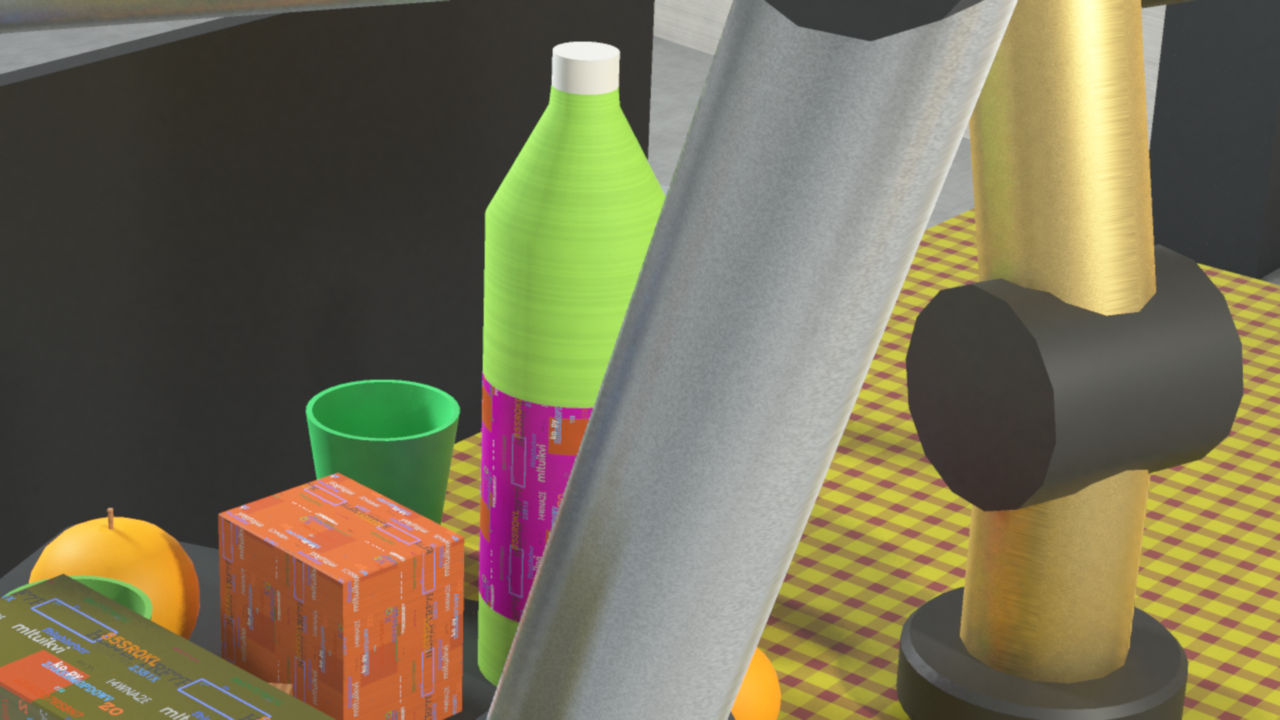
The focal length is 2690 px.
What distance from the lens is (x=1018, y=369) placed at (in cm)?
118.5

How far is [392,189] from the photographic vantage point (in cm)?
195.6

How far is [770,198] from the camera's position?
2.393ft

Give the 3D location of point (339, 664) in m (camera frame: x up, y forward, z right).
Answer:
(-0.137, 1.214, -0.136)

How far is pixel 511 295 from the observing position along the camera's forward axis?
1222 mm

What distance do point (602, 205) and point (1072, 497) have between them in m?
0.25

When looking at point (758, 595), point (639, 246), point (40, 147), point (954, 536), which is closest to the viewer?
point (758, 595)

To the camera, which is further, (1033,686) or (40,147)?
(40,147)

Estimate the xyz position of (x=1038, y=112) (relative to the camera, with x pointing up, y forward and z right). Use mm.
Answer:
(109, 1181, 175)

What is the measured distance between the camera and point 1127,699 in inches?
49.03

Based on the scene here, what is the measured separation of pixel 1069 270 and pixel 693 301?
1.549 feet

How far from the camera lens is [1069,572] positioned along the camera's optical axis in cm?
123.6

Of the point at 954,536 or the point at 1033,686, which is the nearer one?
the point at 1033,686

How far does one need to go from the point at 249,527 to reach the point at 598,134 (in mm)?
243

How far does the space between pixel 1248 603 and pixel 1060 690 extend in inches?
8.25

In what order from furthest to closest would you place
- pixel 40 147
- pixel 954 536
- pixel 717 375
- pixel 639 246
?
pixel 40 147, pixel 954 536, pixel 639 246, pixel 717 375

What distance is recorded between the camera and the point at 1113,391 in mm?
1186

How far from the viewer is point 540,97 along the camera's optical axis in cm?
206.7

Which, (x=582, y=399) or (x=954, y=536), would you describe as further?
(x=954, y=536)

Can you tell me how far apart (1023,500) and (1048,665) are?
100 mm

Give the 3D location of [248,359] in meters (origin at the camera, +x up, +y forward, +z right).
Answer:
(0.000, 1.881, -0.274)

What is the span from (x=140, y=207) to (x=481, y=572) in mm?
563

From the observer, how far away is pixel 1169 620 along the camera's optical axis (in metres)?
1.40
